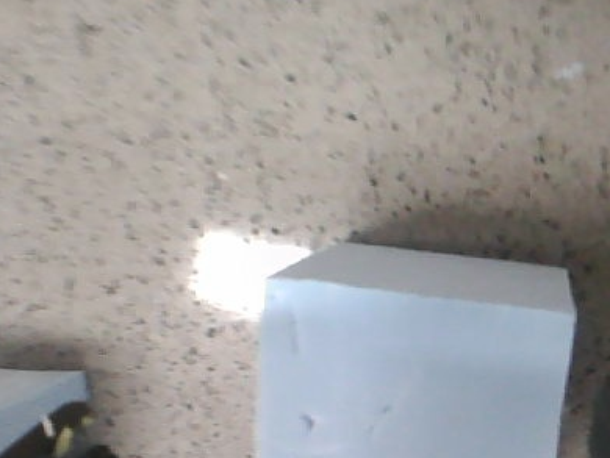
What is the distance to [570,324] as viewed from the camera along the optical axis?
0.13m

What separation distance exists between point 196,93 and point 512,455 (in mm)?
128

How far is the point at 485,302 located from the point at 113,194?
125mm

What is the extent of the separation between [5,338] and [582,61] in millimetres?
183

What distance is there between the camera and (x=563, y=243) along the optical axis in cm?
18.7

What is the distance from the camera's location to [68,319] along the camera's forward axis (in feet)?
0.76

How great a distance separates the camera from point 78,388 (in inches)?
9.00

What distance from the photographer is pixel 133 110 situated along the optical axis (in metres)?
0.22

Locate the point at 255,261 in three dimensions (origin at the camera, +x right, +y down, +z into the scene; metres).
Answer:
(-0.014, 0.009, 0.212)

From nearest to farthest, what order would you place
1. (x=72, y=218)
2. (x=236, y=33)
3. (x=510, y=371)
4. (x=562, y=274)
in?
(x=510, y=371)
(x=562, y=274)
(x=236, y=33)
(x=72, y=218)

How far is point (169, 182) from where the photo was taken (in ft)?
0.71

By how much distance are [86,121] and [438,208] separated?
104 millimetres

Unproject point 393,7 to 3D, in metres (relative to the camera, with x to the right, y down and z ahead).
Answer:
(0.022, -0.056, 0.195)

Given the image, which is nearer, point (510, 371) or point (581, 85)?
point (510, 371)

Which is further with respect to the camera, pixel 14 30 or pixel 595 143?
pixel 14 30

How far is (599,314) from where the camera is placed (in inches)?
7.34

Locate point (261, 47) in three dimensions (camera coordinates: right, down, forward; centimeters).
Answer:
(-1.1, -4.8, 20.6)

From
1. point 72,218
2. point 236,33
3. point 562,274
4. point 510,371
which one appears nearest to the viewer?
point 510,371

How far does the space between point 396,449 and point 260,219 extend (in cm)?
8.5

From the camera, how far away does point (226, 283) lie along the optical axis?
21.5 cm

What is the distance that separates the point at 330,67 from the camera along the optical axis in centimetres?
20.1

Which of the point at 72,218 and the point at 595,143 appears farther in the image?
the point at 72,218
